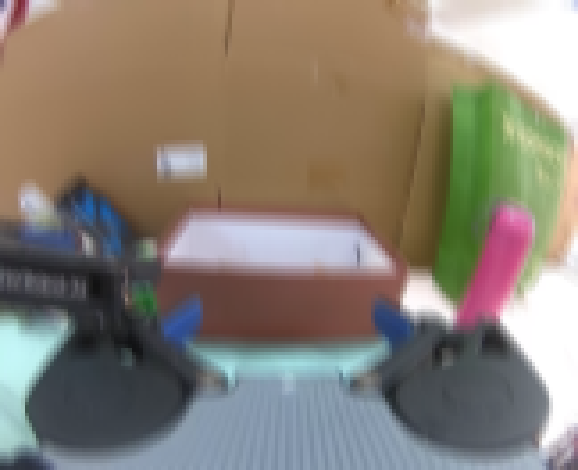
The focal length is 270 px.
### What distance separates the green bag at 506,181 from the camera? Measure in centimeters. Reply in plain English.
That's 26.2 centimeters.

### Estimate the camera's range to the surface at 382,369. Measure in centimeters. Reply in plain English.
The camera is 6.1 centimeters from the surface at 382,369.

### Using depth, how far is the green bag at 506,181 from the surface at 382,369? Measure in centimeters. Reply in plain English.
Roughly 34.3 centimeters.

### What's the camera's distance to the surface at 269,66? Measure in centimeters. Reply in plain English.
Estimated at 29.0 centimeters.

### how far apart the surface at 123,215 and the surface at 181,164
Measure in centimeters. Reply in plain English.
They're about 12.1 centimeters apart.

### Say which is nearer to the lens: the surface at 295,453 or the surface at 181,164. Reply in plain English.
the surface at 295,453

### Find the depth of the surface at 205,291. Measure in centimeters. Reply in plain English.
25.5 centimeters or so.

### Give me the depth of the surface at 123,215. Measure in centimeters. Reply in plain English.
Somewhere near 34.7 centimeters.

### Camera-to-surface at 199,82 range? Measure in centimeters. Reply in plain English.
Roughly 28.6 centimeters from the viewpoint.

